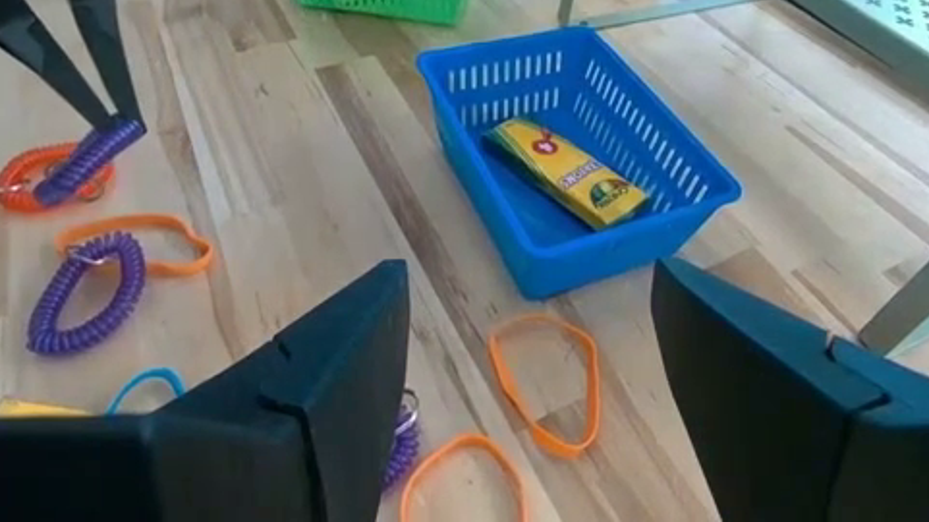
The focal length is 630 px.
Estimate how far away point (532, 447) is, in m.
0.26
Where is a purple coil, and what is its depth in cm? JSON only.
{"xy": [53, 341], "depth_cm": 26.6}
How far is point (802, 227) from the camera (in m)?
0.36
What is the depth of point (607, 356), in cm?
28.9
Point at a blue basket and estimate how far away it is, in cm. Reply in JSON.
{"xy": [551, 76], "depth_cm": 39.3}
